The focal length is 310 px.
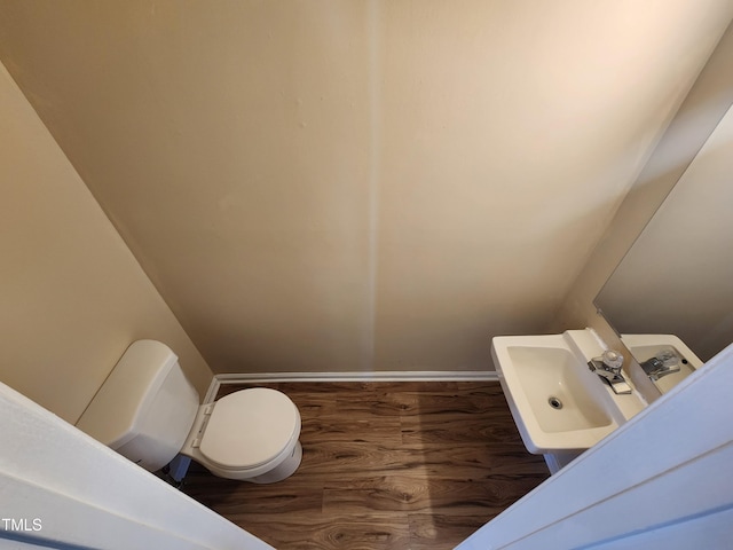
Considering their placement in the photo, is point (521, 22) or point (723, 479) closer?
point (723, 479)

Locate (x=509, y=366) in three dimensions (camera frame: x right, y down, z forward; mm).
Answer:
(529, 338, 1162)

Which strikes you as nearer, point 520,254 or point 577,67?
point 577,67

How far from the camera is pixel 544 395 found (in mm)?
1224

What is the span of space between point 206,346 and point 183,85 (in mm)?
1269

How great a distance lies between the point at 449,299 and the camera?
142 cm

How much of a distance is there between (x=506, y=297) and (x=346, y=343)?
813mm

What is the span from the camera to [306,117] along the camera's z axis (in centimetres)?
90

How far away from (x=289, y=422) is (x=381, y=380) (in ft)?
2.23

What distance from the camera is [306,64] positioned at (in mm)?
815

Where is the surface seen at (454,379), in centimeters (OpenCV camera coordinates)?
(51, 61, 182)

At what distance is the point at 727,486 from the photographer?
30 cm

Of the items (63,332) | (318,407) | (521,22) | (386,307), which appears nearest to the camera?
(521,22)

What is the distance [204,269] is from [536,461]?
1769 mm

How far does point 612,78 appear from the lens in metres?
0.82

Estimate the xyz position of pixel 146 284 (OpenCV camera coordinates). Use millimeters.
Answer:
(-913, 40, 1297)

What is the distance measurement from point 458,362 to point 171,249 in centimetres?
150

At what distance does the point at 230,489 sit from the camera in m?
1.48

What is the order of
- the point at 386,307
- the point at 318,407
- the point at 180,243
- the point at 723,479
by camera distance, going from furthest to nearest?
the point at 318,407, the point at 386,307, the point at 180,243, the point at 723,479

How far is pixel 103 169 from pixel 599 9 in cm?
144

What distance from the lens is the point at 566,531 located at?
0.52 meters

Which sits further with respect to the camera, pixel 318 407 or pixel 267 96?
pixel 318 407

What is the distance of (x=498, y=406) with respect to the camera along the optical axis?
1.71 meters
